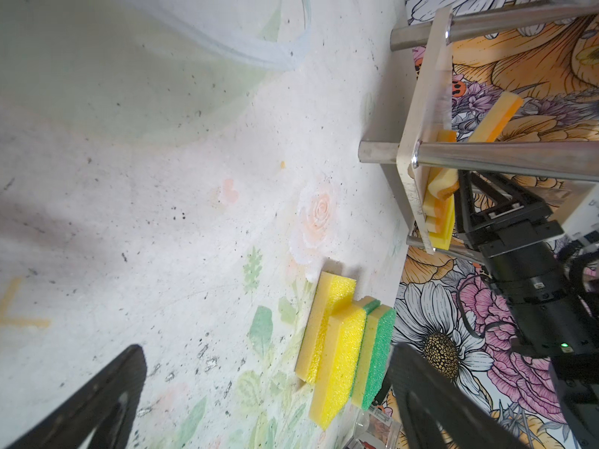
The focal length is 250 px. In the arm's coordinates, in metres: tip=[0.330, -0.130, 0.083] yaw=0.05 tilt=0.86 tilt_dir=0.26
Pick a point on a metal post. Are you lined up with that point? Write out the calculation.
Metal post: pixel (494, 21)
Going straight down, the gripper lands at: (169, 284)
Offset right in the image ≈ 0.357 m
Offset up in the image ≈ 0.186 m
Image right, in the arm's axes = (cos(yaw), sin(yaw)) = (cos(0.05), sin(0.05)) = (0.999, 0.050)
Image up, in the arm's axes = (-sin(yaw), cos(yaw)) = (-0.050, 0.999)
Move = offset right × image right + offset up × image up = 0.357 × (0.999, 0.050) + 0.186 × (-0.050, 0.999) = (0.347, 0.204) m
Target = tip + move = (0.330, -0.130) + (0.347, 0.204) = (0.677, 0.074) m
Distance to move = √(0.347² + 0.204²) = 0.403 m
Lined up (within 0.02 m)? 0.403 ≥ 0.02, so no
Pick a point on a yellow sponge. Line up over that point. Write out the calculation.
Yellow sponge: pixel (334, 289)
Going straight down, the gripper lands at: (169, 284)
Offset right in the image ≈ 0.179 m
Offset up in the image ≈ -0.083 m
Image right, in the arm's axes = (cos(yaw), sin(yaw)) = (cos(0.05), sin(0.05)) = (0.999, 0.050)
Image up, in the arm's axes = (-sin(yaw), cos(yaw)) = (-0.050, 0.999)
Move = offset right × image right + offset up × image up = 0.179 × (0.999, 0.050) + (-0.083) × (-0.050, 0.999) = (0.183, -0.074) m
Target = tip + move = (0.330, -0.130) + (0.183, -0.074) = (0.513, -0.204) m
Distance to move = √(0.183² + (-0.074)²) = 0.197 m
Lined up before moving (within 0.02 m)? 0.197 ≥ 0.02, so no
